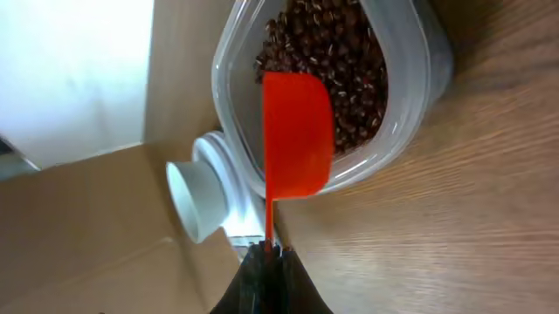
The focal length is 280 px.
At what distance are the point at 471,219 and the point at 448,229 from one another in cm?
1.7

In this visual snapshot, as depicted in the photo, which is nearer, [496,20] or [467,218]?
[496,20]

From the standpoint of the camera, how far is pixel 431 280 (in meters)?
0.198

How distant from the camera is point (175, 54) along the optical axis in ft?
1.674

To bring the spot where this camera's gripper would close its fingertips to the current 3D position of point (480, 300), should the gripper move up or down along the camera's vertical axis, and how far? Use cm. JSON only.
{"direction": "down", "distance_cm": 5.4}

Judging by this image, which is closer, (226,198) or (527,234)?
(527,234)

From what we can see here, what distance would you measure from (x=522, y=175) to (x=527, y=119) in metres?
0.028

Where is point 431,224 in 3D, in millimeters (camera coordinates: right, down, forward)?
(101, 45, 186)

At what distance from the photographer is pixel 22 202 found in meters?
0.961

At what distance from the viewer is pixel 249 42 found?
194 mm

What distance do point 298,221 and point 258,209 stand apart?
0.061 meters

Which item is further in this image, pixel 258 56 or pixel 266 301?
pixel 258 56

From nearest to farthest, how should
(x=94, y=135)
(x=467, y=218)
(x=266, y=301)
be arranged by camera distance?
1. (x=266, y=301)
2. (x=467, y=218)
3. (x=94, y=135)

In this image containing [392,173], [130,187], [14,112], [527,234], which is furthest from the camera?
[130,187]

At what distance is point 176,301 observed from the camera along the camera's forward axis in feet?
3.491

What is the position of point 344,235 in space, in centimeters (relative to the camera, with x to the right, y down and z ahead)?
(6.3, 7.3, 26.3)

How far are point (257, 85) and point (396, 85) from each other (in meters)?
0.151

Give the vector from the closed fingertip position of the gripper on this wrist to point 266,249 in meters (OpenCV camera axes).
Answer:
(-0.003, -0.006, -0.008)

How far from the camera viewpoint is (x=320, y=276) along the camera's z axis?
0.321m

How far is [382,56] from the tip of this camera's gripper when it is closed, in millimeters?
102

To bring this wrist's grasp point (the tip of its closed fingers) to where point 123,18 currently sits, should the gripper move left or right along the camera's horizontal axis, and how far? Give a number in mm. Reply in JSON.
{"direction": "left", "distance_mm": 294}

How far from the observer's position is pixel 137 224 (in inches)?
42.59

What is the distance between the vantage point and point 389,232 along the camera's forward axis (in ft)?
0.714

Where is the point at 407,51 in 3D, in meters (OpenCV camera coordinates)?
(0.044, -0.036, 0.095)

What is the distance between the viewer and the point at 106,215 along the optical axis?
3.446ft

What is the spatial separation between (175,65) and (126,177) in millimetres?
754

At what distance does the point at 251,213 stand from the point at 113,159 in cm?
96.8
